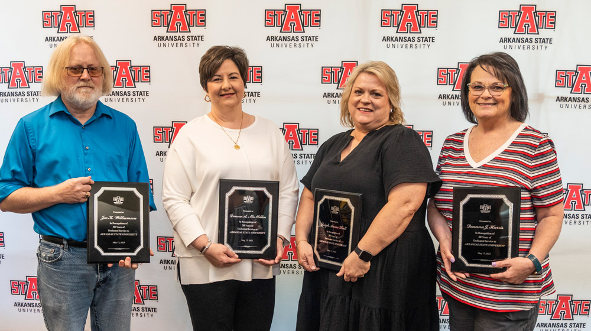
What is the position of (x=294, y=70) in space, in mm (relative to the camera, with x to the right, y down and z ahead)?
(-6, -642, 2635)

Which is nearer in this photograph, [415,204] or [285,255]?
[415,204]

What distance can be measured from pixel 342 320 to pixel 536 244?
0.80 metres

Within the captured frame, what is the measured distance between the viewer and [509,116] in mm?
1569

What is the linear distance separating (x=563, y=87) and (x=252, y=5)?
2.12 m

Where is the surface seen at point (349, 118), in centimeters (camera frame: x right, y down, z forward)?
(26, -23, 189)

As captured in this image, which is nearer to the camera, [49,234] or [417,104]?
[49,234]

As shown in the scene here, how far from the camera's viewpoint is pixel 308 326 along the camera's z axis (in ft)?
5.79

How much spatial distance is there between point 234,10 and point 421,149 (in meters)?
1.68

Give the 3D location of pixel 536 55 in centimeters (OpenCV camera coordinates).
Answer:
(158, -72, 256)

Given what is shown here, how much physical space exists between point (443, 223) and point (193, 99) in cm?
183

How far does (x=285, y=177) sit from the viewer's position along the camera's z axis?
1886 mm

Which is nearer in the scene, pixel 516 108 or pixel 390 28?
pixel 516 108

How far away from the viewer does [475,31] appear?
256 cm

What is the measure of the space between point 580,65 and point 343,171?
1998 mm

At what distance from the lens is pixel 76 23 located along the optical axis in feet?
8.89

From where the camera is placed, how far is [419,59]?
2.58 metres

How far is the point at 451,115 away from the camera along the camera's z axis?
2637 millimetres

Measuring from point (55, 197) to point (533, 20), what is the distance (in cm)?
288

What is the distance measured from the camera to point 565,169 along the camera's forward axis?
2.61 metres

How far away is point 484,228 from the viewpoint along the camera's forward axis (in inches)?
56.8
